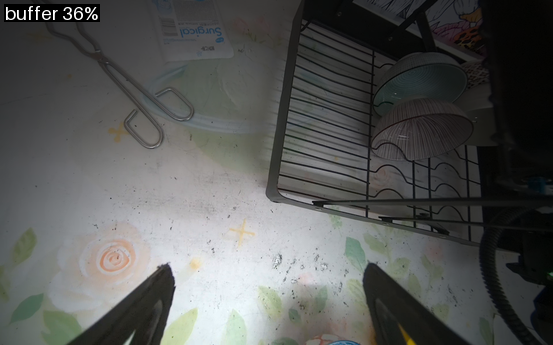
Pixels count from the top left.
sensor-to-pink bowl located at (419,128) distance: 0.302m
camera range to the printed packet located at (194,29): 0.274m
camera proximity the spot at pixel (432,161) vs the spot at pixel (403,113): the spot at pixel (403,113)
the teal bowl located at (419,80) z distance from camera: 0.306m
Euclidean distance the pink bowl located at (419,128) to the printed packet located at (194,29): 0.362m
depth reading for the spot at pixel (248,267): 0.244m
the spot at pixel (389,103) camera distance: 0.333m
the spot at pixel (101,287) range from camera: 0.201m
